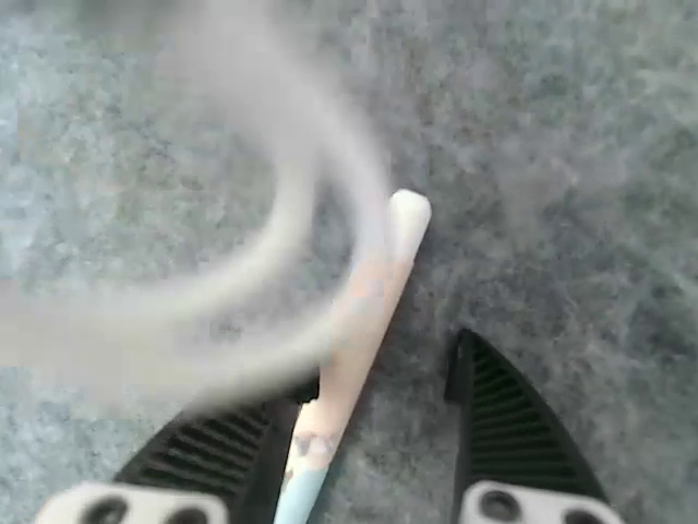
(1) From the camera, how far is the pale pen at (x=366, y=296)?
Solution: 12.9 cm.
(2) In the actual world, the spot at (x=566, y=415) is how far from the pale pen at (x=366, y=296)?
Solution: 5.6 cm.
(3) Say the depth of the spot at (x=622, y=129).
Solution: 11.2 cm.
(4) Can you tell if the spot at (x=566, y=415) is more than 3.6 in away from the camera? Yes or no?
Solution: Yes.
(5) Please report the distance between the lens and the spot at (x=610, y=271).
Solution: 11.4 cm.
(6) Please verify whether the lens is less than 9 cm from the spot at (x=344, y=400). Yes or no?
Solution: No.
